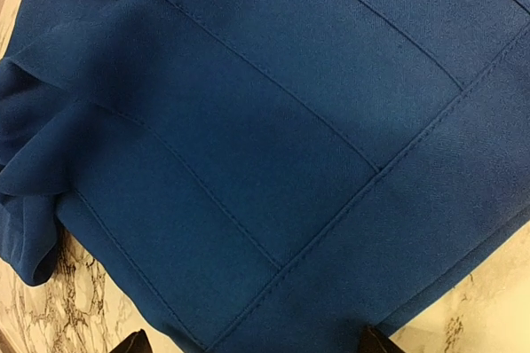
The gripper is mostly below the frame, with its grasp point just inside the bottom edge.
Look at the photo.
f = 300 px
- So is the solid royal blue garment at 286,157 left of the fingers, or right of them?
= right
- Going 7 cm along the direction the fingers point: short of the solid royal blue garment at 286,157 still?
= No.
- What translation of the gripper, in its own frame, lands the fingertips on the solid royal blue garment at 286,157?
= 1.1 cm right; 5.6 cm up; 3.4 cm forward.
